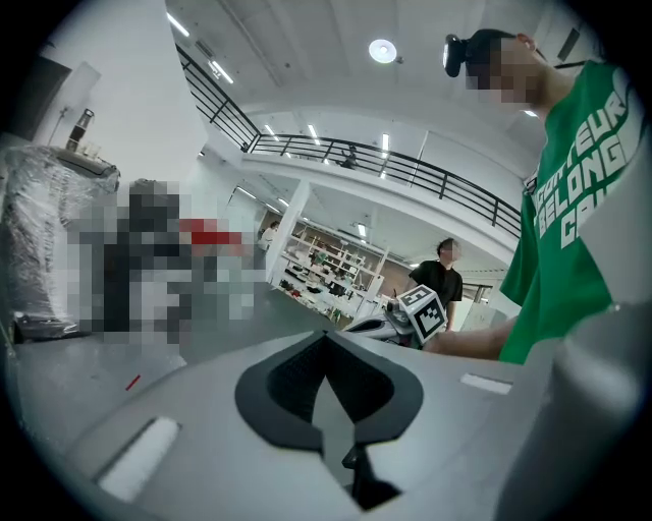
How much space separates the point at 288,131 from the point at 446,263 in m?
8.335

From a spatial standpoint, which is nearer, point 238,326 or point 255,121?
point 238,326

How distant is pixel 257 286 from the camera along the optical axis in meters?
2.832

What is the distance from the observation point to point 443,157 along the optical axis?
10.051ft

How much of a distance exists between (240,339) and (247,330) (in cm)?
18.1

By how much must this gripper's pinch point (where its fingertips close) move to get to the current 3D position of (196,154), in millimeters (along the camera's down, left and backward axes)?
(-1619, 1956, -1528)

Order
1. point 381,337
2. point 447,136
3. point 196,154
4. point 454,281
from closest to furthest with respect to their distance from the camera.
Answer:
1. point 381,337
2. point 454,281
3. point 196,154
4. point 447,136

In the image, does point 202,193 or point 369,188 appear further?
point 202,193

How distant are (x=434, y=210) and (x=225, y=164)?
6.190 m

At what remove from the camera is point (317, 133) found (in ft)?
18.384

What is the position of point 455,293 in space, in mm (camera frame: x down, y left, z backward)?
(359, -1312, -1274)

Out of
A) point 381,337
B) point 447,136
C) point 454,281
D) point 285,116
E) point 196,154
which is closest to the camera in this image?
point 381,337

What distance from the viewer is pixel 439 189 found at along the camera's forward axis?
2.716 m

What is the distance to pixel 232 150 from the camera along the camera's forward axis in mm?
3300

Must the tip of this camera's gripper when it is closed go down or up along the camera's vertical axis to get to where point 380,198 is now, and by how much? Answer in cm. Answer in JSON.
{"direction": "up", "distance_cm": 115.7}

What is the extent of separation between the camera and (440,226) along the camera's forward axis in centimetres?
237.7

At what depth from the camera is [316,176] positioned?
3.039m

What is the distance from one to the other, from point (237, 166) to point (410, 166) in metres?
4.459

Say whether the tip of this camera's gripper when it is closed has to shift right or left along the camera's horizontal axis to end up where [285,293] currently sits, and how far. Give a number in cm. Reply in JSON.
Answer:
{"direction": "left", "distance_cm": 85.3}

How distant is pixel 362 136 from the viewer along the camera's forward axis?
4818 millimetres

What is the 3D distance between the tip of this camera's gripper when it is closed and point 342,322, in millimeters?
3107

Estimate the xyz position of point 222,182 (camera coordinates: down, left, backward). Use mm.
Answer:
(-2670, 3644, -4532)

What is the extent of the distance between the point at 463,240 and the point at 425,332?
3.194 meters

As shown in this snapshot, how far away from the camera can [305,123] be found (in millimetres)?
5305

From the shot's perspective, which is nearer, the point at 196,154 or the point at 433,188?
the point at 196,154

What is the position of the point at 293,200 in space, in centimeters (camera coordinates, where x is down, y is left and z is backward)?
(-122.0, 68.4, -313.4)

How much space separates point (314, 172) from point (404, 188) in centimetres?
187.1
